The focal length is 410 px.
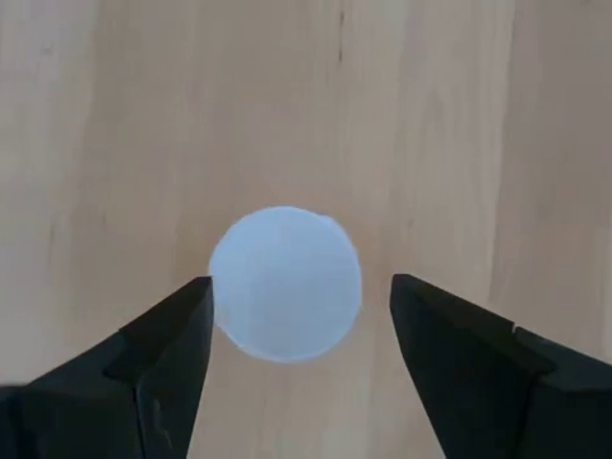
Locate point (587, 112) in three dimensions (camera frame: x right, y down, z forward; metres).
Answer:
(0.119, -0.050, 0.185)

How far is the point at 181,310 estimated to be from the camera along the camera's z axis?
0.266 feet

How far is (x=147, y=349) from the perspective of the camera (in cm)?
6.5

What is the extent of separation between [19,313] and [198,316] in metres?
0.15

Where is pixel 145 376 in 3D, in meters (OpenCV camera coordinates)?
(-0.024, 0.022, 0.059)

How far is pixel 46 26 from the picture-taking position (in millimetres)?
183

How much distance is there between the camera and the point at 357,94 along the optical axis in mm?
184

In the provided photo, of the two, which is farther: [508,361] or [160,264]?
[160,264]

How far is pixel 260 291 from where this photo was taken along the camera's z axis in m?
0.12

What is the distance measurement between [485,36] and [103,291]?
0.20 m

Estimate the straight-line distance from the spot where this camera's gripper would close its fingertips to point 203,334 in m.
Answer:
0.03

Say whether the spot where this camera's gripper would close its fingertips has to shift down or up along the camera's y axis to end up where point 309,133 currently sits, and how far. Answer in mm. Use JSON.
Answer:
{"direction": "up", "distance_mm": 61}

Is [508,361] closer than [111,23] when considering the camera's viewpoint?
Yes

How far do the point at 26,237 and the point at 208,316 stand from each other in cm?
14.1

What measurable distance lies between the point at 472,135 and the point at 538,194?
3.7 cm

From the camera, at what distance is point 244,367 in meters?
0.18

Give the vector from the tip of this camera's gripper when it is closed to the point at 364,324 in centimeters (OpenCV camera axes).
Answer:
(2.4, 2.3, 7.3)

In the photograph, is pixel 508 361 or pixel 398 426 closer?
pixel 508 361

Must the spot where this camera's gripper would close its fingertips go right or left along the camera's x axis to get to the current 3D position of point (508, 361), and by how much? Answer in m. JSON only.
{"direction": "right", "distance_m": 0.030}

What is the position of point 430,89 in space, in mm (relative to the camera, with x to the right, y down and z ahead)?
(54, -61, 184)

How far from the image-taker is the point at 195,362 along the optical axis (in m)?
0.09

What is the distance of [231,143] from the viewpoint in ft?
0.60

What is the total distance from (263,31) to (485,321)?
15.7 centimetres

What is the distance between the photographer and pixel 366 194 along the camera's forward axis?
0.602 ft

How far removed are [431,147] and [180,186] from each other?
112 millimetres
